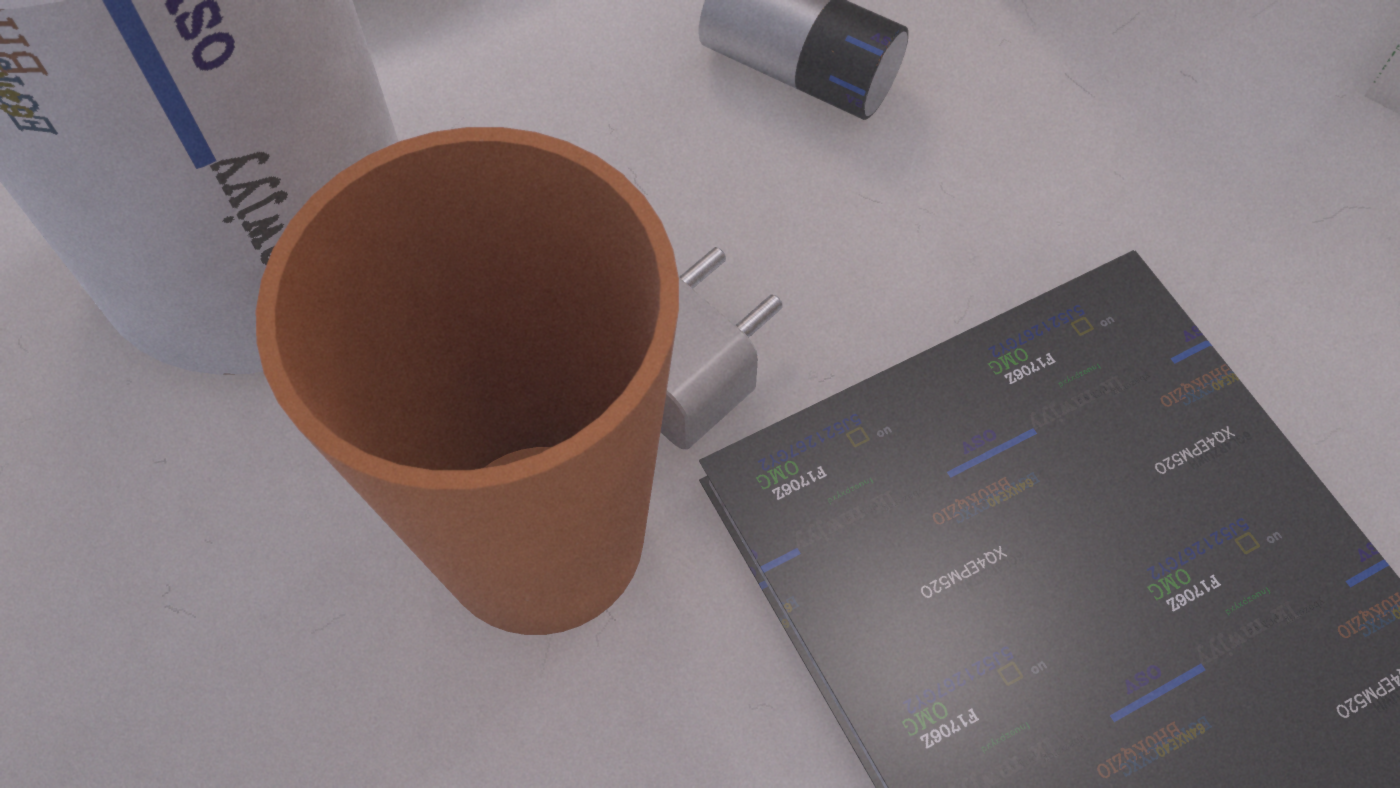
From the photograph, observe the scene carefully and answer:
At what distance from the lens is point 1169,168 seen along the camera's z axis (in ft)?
1.161

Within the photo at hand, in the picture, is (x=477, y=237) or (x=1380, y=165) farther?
(x=1380, y=165)

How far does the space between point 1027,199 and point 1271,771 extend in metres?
0.152

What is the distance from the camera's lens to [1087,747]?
27.3 cm

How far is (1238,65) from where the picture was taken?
0.370 m

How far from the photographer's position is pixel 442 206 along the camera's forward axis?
0.786 feet

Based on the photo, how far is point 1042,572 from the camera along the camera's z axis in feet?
0.952

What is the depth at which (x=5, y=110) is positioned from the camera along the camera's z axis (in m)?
0.235

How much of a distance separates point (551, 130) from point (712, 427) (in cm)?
10.0

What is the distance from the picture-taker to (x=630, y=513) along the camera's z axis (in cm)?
25.2

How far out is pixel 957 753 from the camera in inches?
10.74

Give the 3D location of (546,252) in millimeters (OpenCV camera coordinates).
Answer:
(-29, -26, 251)

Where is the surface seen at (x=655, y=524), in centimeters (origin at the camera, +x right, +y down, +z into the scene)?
(-1.0, 3.0, 30.9)

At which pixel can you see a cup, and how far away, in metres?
(484,361), 0.281 metres

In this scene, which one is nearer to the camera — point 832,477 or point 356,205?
point 356,205

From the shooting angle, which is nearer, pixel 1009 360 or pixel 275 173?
pixel 275 173

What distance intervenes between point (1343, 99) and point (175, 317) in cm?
30.4

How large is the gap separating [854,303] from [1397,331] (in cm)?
13.4
